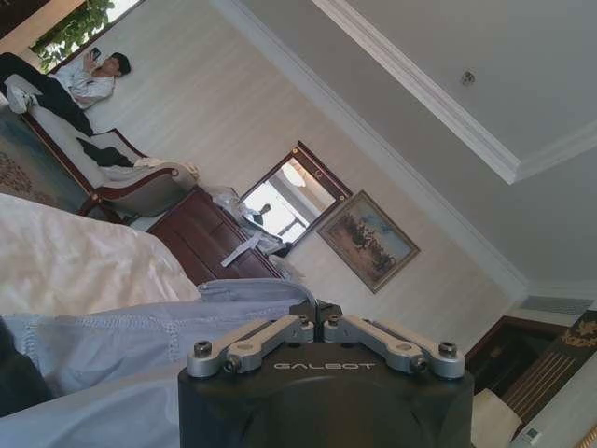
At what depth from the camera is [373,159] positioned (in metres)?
3.650

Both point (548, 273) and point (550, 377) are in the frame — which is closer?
point (550, 377)

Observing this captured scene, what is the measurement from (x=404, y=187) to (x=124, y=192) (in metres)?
2.541

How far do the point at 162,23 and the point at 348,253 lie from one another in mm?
3133

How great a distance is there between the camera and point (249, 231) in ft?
10.189

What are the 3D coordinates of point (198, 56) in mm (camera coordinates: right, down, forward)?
(-1013, -1796, 3828)

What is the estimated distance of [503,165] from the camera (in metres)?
2.578

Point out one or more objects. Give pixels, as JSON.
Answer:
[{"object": "blue cloth", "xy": [139, 344]}]

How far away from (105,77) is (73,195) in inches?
52.52

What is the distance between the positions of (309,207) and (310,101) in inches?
44.20

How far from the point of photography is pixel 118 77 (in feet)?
12.473

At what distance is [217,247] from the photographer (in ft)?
10.015

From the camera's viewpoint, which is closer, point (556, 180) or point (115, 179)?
point (556, 180)

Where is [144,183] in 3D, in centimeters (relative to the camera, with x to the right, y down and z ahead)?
(-118.9, -34.1, 288.1)

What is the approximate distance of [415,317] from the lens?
3424 mm

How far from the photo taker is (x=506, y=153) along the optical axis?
8.343 feet

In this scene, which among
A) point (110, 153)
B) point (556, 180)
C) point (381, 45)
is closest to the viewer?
point (556, 180)

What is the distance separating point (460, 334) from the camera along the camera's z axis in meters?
3.394
